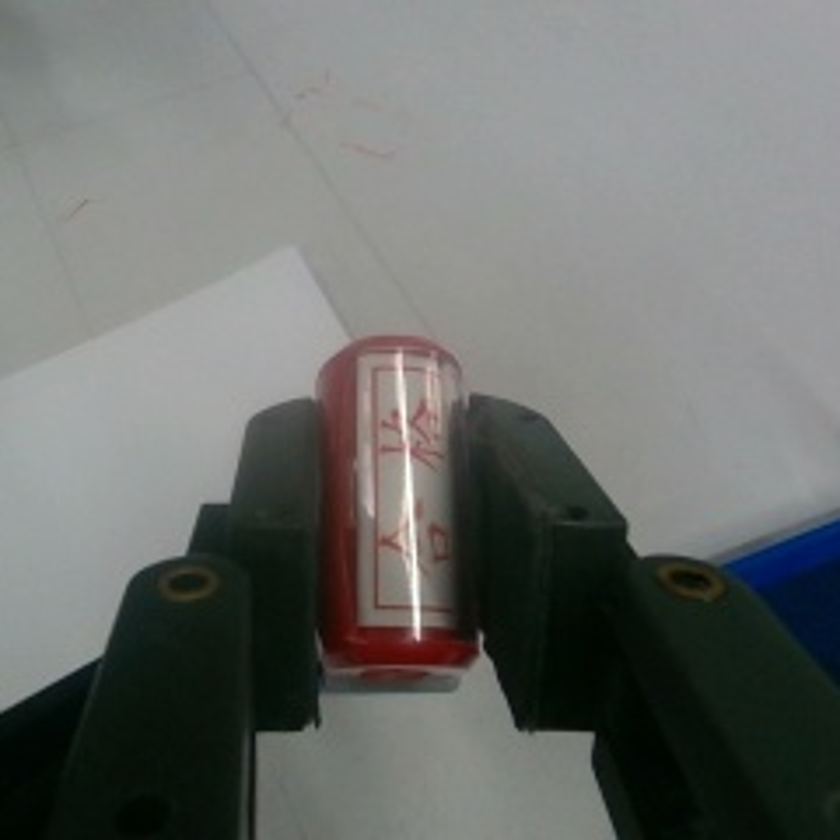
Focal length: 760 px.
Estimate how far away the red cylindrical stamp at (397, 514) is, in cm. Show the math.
Real size ≈ 4.3 cm
Endpoints: (397, 337), (397, 687)
Size in the image = 687 − 337 = 350 px
Depth = focal length × real size ÷ size in the image = 760 × 4.3 ÷ 350 = 9.3 cm
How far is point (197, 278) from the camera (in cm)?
23.9
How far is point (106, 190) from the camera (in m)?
0.26
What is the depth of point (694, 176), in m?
0.26
